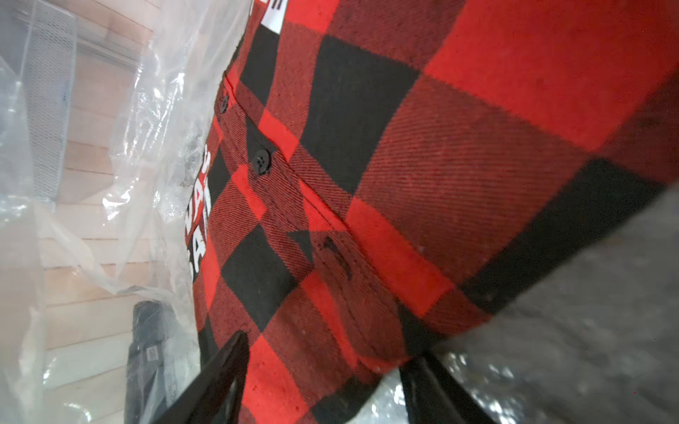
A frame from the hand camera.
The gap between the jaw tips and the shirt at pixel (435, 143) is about 80mm.
